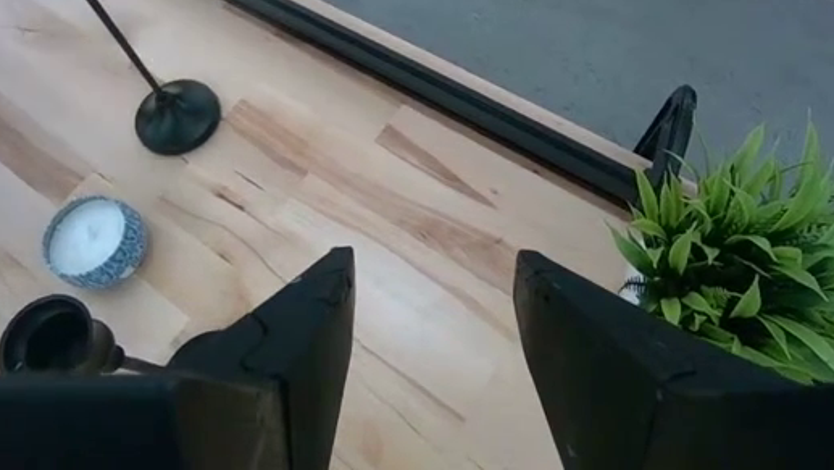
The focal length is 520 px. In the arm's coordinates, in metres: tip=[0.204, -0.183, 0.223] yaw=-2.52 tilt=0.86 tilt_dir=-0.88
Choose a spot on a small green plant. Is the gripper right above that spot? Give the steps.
Small green plant: pixel (749, 260)
Going straight down, the gripper lands at: (436, 395)
Error right in the picture ~ 0.128 m
Error up in the picture ~ 0.036 m
Picture right, in the arm's axes = (cos(yaw), sin(yaw)) = (cos(-2.52), sin(-2.52)) = (-0.813, -0.582)
Picture up, in the arm's axes = (-sin(yaw), cos(yaw)) = (0.582, -0.813)
Move = error right * picture right + error up * picture up = 0.128 * (-0.813, -0.582) + 0.036 * (0.582, -0.813) = (-0.083, -0.104) m
New position = tip + move = (0.204, -0.183) + (-0.083, -0.104) = (0.121, -0.287) m
Length of the move = sqrt((-0.083)**2 + (-0.104)**2) = 0.133 m
Lined up (within 0.02 m)? 0.133 >= 0.02, so no
